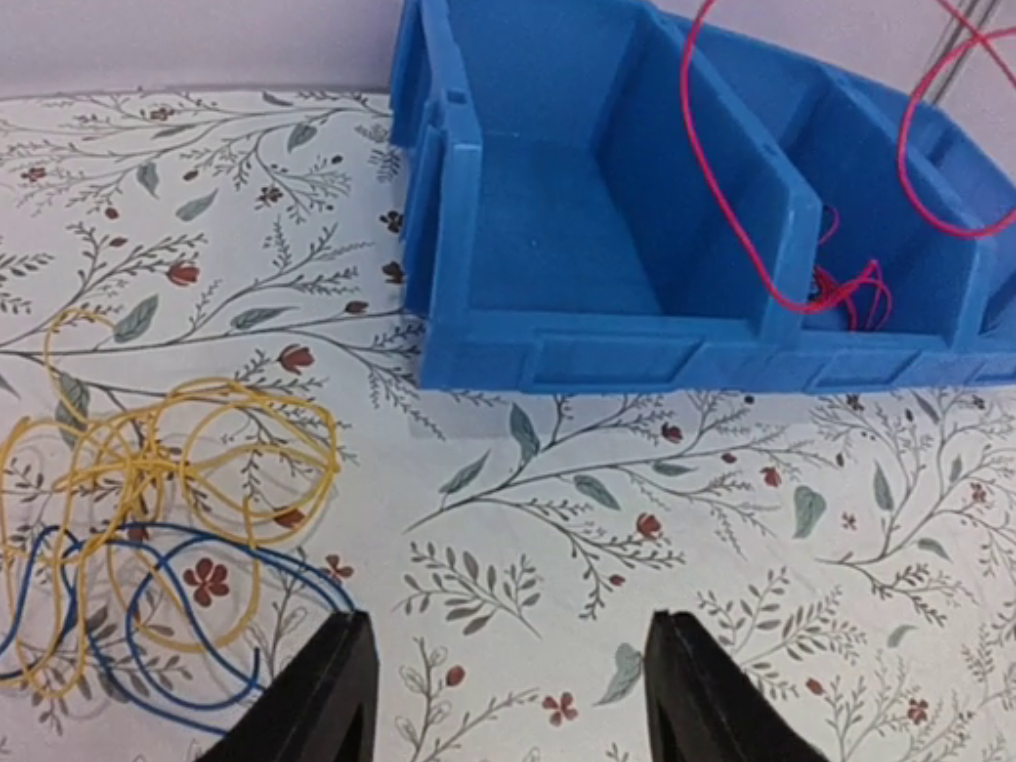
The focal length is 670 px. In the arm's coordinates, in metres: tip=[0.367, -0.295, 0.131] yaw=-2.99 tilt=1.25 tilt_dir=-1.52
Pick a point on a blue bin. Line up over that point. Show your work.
Blue bin: pixel (575, 260)
Spot straight below the gripper: (399, 741)
Gap right in the image ≈ 0.071 m
Gap up in the image ≈ 0.244 m
Image right, in the arm's axes = (cos(yaw), sin(yaw)) = (cos(-2.99), sin(-2.99)) = (-0.989, -0.151)
Image up, in the arm's axes = (-sin(yaw), cos(yaw)) = (0.151, -0.989)
Move = gap right × image right + gap up × image up = 0.071 × (-0.989, -0.151) + 0.244 × (0.151, -0.989) = (-0.033, -0.252) m
Target = tip + move = (0.367, -0.295) + (-0.033, -0.252) = (0.334, -0.547) m
Distance to move = √((-0.033)² + (-0.252)²) = 0.254 m
Lined up before the move (within 0.02 m)? 0.254 ≥ 0.02, so no
